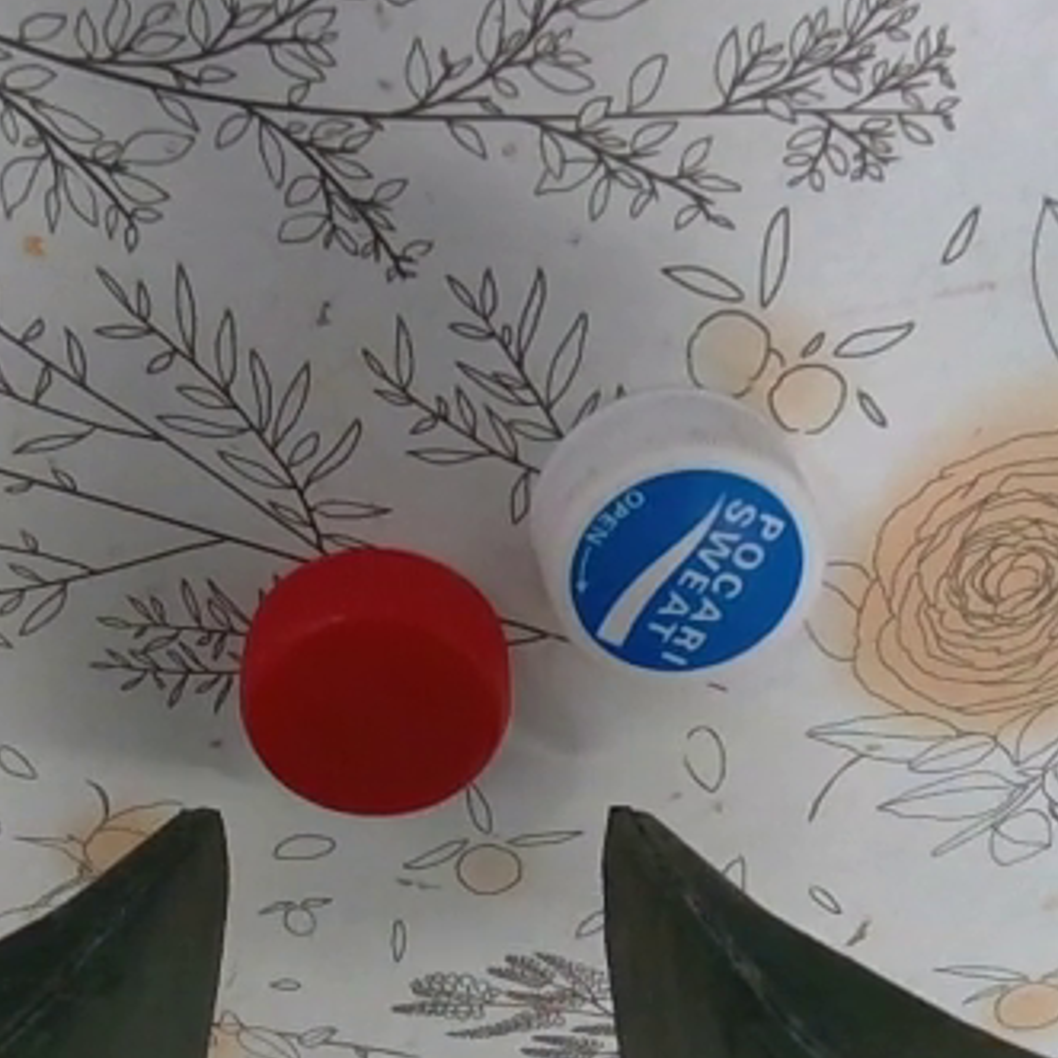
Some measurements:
If something were placed exactly halfway between the red cap at (378, 682) and the blue-and-white cap at (672, 567), would it appear to the right of the red cap at (378, 682)?
A) yes B) no

A

Cutting the photo along a vertical line between the red cap at (378, 682) and the blue-and-white cap at (672, 567), which half, left or right, would the blue-and-white cap at (672, 567) end up in?
A) left B) right

B

